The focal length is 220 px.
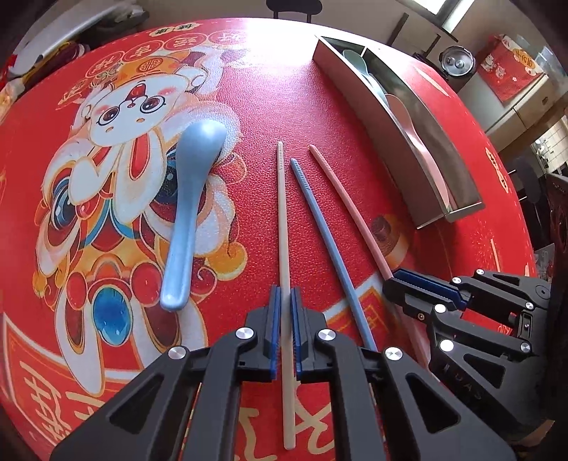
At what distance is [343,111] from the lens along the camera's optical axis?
20.0cm

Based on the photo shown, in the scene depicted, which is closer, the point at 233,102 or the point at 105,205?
the point at 105,205

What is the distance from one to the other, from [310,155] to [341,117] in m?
0.071

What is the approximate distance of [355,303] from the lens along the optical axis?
0.134 meters

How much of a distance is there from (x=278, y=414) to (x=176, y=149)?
0.190 m

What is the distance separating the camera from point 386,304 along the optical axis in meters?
0.142

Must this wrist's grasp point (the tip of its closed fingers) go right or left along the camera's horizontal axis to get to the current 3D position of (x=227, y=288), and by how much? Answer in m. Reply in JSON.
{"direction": "left", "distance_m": 0.033}

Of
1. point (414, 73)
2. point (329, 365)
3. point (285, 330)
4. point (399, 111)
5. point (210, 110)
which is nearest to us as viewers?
point (329, 365)

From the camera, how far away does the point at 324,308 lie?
0.133m

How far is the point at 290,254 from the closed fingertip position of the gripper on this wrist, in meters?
0.026

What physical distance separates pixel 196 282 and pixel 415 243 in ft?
0.570

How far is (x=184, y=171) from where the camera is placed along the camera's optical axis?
0.426 feet

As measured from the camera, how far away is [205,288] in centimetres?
12.4

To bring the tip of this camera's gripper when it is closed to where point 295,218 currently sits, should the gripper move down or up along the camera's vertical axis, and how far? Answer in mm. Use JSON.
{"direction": "up", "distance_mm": 46}

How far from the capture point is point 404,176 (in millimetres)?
165

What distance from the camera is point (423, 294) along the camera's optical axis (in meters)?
0.112

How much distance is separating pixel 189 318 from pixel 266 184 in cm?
10.3

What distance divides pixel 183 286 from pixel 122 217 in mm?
73

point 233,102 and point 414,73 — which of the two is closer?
point 233,102

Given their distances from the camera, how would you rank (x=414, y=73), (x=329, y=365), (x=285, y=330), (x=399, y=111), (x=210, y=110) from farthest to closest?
1. (x=414, y=73)
2. (x=399, y=111)
3. (x=210, y=110)
4. (x=285, y=330)
5. (x=329, y=365)

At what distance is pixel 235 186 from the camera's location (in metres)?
0.148

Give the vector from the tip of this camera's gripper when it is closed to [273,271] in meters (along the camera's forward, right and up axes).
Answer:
(0.004, -0.005, 0.013)

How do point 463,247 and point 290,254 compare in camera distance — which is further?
point 463,247

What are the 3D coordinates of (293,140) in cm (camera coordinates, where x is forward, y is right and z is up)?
(17.1, 0.9, 8.0)

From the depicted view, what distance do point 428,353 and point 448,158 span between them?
200 millimetres

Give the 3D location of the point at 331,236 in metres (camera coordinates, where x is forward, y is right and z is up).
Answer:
(0.144, 0.033, 0.000)

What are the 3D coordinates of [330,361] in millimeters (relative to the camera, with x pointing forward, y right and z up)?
(70, 18, -46)
